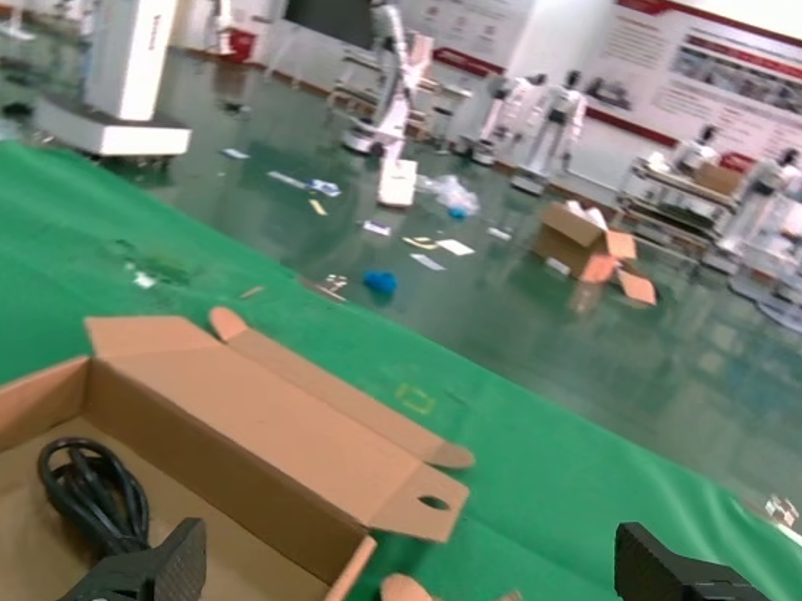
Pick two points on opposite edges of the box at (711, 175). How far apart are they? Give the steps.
Real span ≈ 41.5 cm
Edges: (697, 170), (737, 185)
Span in pixels = √((737 - 697)² + (185 - 170)²) = 43 px
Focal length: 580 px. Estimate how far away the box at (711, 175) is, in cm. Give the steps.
Distance from the camera = focal length · real span / span in pixels = 580 · 41.5 / 43 = 559.8 cm
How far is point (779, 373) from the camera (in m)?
3.928
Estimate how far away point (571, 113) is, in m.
6.172
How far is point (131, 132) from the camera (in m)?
2.873
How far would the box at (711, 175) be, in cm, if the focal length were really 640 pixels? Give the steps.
Distance from the camera = focal length · real span / span in pixels = 640 · 41.5 / 43 = 617.7 cm
